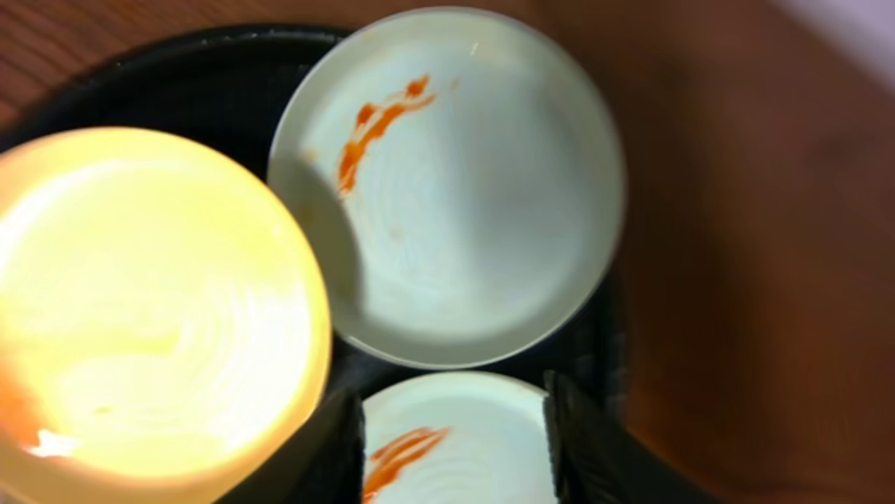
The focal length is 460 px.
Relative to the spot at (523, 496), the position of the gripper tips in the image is higher.
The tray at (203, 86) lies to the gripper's left.
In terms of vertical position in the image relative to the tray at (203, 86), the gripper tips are further down.
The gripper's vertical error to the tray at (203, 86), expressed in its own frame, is 5.1 cm up.
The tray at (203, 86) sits 24.3 cm from the camera.
